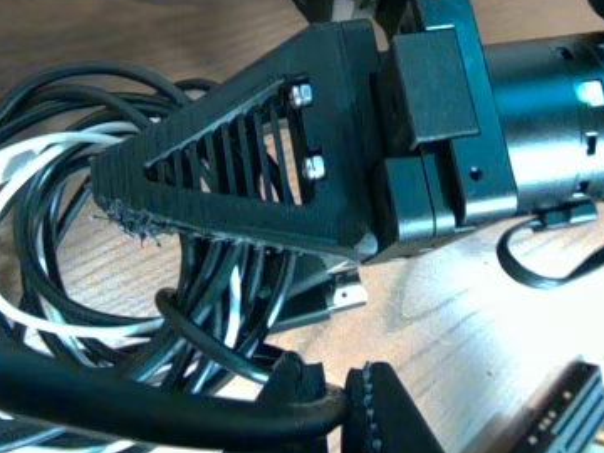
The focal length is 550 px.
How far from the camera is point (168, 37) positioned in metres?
0.263

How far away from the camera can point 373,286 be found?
0.354 meters

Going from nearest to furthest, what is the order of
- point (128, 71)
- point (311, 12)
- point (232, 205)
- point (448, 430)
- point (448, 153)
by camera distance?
point (448, 153)
point (232, 205)
point (311, 12)
point (128, 71)
point (448, 430)

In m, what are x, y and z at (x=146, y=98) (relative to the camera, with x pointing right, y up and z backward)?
(-0.062, 0.052, -0.222)

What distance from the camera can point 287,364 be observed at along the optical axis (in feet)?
0.303

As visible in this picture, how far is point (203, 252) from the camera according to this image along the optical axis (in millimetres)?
171

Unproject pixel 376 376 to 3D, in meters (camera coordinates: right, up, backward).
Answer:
(0.012, -0.024, -0.086)

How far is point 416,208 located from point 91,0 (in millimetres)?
190

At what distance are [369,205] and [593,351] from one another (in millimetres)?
523

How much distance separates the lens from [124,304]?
25.6 cm

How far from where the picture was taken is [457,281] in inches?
16.07

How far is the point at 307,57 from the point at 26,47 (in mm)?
143

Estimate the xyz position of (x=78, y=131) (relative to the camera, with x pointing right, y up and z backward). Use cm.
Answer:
(-7.9, 3.4, -19.6)

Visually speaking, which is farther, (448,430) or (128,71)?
(448,430)

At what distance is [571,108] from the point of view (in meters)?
0.138

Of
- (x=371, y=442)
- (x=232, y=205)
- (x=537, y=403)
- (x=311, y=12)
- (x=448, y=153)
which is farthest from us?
(x=537, y=403)

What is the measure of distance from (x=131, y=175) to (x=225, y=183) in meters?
0.026

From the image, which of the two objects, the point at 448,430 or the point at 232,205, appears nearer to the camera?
the point at 232,205

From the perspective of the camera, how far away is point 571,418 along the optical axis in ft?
1.571

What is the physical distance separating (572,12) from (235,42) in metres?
0.395

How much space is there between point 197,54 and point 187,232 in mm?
143

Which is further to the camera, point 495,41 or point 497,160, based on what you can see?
point 495,41

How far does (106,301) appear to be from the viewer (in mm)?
251
